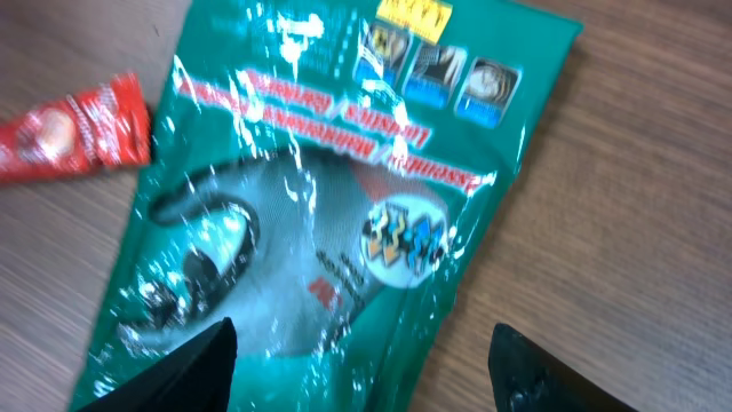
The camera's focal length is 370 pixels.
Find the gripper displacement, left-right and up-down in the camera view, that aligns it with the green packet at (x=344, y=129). 0.006 m left and 0.042 m up
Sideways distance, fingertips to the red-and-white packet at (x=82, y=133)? 0.113 m left
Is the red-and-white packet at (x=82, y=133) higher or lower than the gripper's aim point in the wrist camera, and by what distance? 0.036 m up
